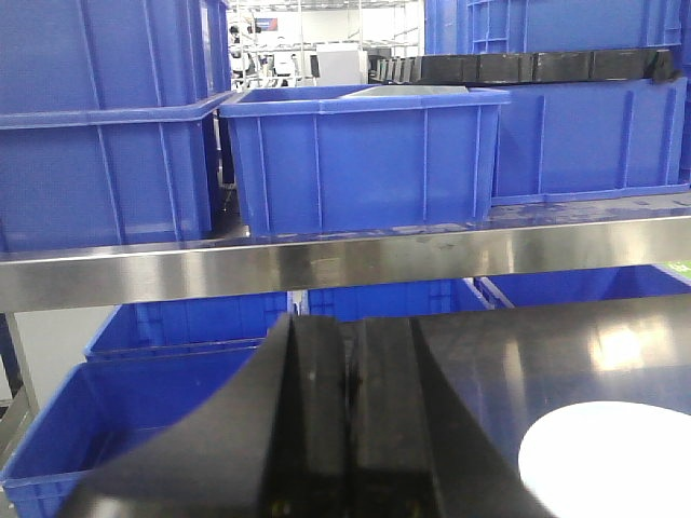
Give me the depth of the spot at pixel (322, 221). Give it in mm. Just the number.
671
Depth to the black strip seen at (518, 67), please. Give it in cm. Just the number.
74.5
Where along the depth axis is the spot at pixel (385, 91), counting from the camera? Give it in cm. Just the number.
78.1
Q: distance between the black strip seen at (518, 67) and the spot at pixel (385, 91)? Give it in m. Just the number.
0.185
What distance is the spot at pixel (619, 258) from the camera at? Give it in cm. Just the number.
64.6
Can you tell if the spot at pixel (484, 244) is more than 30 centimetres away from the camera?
yep
